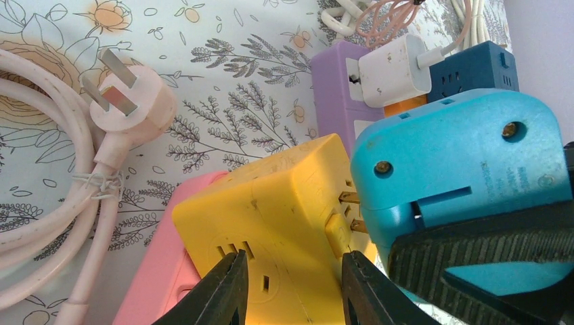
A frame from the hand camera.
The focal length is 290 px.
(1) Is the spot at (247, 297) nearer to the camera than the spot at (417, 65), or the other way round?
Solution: spot at (247, 297)
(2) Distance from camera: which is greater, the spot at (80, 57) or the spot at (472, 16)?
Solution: spot at (472, 16)
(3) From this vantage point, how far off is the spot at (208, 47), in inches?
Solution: 7.5
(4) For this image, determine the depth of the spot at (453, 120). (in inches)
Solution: 3.2
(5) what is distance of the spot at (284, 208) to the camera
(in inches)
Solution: 3.6
